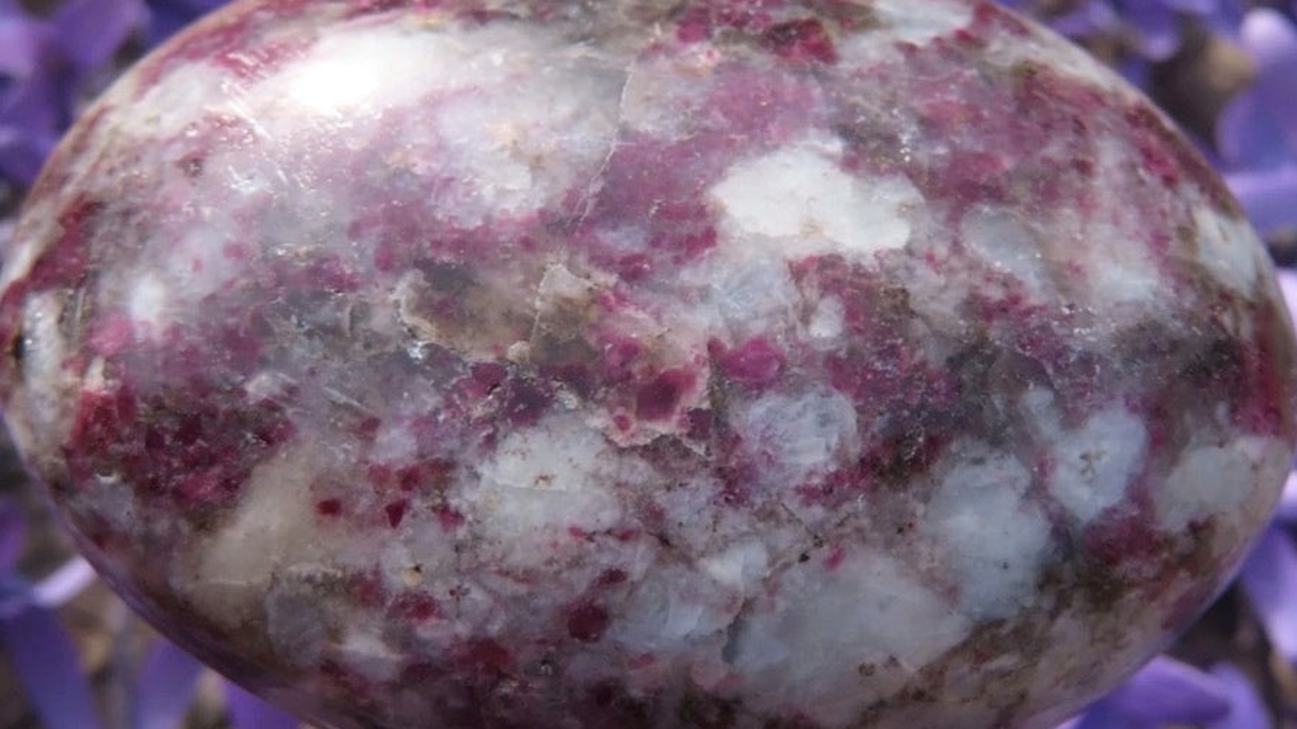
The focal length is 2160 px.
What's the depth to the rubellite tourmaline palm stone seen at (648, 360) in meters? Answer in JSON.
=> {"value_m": 0.104}
